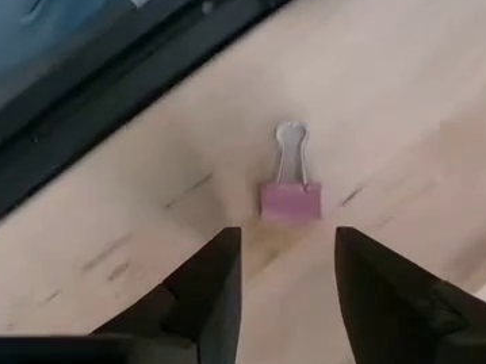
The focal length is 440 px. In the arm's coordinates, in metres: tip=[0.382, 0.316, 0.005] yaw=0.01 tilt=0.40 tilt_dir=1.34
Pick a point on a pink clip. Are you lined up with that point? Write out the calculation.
Pink clip: at (289, 191)
Spot straight below the gripper: (290, 241)
Error right in the image ≈ -0.001 m
Error up in the image ≈ 0.013 m
Image right, in the arm's axes = (cos(yaw), sin(yaw)) = (cos(0.01), sin(0.01)) = (1.000, 0.010)
Image up, in the arm's axes = (-sin(yaw), cos(yaw)) = (-0.010, 1.000)
Move = error right · image right + error up · image up = -0.001 · (1.000, 0.010) + 0.013 · (-0.010, 1.000) = (-0.001, 0.013) m
Goal = tip + move = (0.382, 0.316) + (-0.001, 0.013) = (0.381, 0.329) m
Length of the move = √((-0.001)² + 0.013²) = 0.013 m
Lined up (within 0.02 m)? 0.013 < 0.02, so yes
